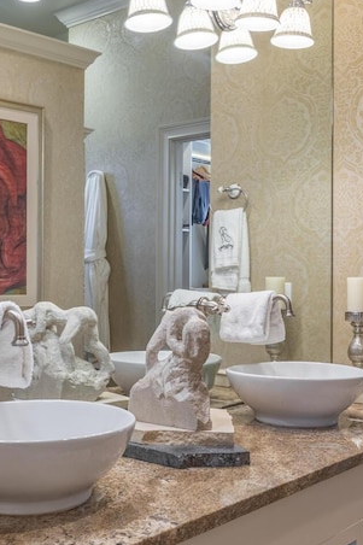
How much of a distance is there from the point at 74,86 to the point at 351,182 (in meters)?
1.30

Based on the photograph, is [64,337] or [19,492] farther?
[64,337]

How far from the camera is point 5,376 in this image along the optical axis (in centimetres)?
135

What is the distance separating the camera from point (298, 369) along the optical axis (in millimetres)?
2351

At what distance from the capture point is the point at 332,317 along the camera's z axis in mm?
2773

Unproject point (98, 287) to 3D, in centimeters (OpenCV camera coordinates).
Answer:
(-22, 4, 189)

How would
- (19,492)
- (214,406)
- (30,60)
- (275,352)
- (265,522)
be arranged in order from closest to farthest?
(19,492) → (265,522) → (30,60) → (214,406) → (275,352)

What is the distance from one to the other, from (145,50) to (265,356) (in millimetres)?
1098

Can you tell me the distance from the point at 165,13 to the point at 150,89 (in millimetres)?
241

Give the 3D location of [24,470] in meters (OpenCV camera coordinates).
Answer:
(-0.24, 0.31, 1.13)

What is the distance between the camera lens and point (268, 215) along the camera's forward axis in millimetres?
2564

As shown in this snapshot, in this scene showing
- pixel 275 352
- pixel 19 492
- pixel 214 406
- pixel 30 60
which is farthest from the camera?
pixel 275 352

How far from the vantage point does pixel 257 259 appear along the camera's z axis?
2.52 meters

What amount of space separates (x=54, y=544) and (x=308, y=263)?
1791mm

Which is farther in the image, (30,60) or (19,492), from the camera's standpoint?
(30,60)

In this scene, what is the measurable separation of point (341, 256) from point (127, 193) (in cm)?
111

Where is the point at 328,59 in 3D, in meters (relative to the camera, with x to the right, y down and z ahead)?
(0.55, -0.79, 2.78)

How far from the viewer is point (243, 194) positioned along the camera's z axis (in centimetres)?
246

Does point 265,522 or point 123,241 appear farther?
point 123,241

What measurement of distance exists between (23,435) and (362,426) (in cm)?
98

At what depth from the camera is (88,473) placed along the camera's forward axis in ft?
3.88

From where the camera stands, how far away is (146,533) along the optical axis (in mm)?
1157

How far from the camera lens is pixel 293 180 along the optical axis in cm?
267
